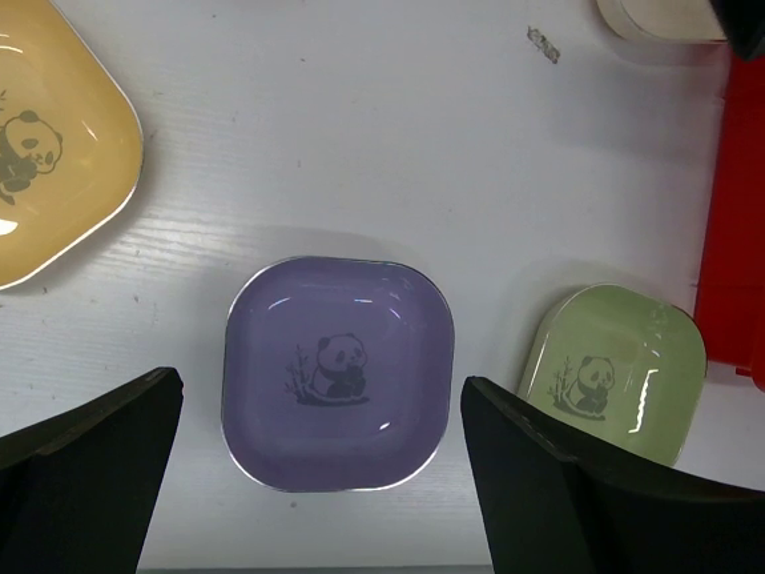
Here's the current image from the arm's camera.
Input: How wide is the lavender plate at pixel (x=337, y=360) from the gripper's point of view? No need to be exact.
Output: 14 cm
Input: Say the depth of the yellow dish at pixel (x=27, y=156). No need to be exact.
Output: 29 cm
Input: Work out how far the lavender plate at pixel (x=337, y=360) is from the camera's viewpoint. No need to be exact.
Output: 35 cm
